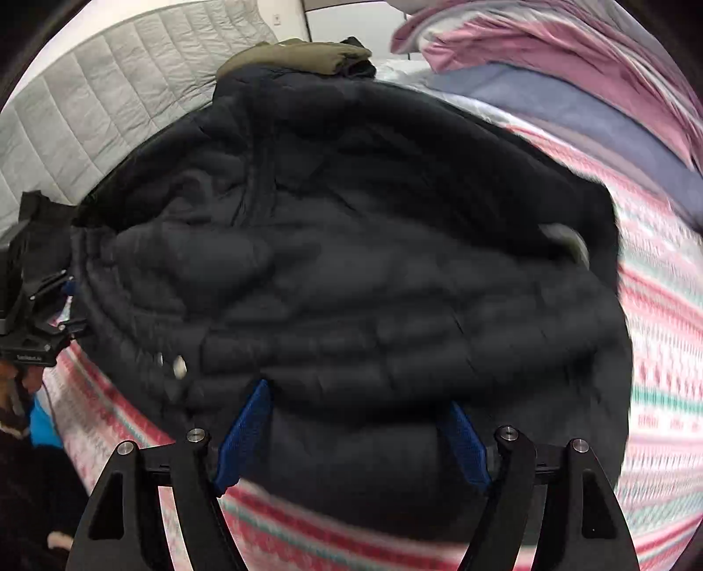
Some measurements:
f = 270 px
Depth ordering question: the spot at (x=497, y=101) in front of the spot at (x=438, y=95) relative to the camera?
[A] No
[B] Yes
[B]
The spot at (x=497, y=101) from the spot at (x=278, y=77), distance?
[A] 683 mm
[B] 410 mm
[A]
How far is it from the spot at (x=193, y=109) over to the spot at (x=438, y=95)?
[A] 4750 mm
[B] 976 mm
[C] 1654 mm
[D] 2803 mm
[B]
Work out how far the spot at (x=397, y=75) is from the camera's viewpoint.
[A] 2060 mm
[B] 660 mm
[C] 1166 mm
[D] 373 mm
[B]
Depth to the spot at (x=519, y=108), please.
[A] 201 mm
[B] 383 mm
[B]
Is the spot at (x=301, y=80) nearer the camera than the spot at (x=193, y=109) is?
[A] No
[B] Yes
[B]
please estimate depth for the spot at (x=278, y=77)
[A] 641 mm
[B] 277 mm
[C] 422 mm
[A]
